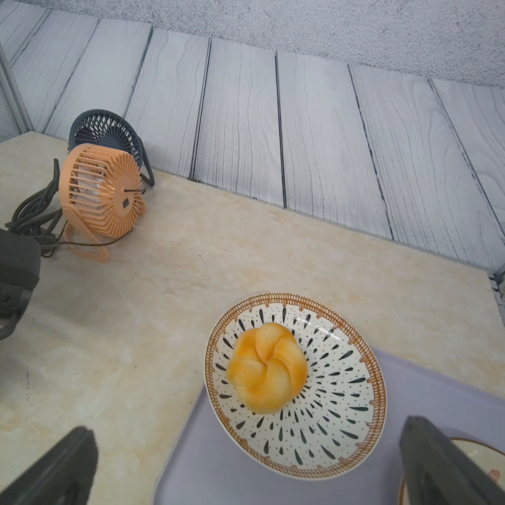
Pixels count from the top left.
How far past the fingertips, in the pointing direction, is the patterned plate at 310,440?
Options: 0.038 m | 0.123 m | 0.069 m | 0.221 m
0.123 m
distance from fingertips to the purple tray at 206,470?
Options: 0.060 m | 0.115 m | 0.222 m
0.222 m
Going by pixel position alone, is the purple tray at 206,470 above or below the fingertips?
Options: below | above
below
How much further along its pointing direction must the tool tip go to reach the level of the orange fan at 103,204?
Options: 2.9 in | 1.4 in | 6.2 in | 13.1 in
13.1 in
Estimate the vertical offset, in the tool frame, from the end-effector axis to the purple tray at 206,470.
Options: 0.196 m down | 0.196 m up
0.196 m down
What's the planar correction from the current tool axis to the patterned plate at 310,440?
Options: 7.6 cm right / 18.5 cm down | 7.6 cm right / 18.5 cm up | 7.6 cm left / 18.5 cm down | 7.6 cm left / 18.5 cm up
7.6 cm right / 18.5 cm down
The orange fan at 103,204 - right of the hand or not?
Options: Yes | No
No
